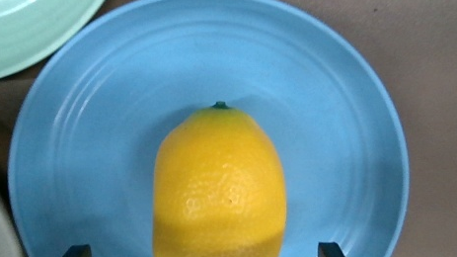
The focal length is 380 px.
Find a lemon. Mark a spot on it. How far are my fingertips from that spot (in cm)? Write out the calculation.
Where the fingertips would meet: pixel (205, 250), depth ≈ 16.4 cm
Lemon: pixel (220, 199), depth ≈ 15.7 cm
Forward = object depth - fingertip depth = 15.7 - 16.4 = -0.7 cm
Right of the fingertips ≈ 0.7 cm
Down from the fingertips ≈ -2.4 cm
Straight-line distance = sqrt(forward^2 + right^2 + down^2) = sqrt((-0.7)^2 + 0.7^2 + (-2.4)^2) = 2.6 cm
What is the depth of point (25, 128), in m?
0.19
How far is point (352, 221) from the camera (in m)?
0.20
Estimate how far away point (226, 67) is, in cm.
19.2
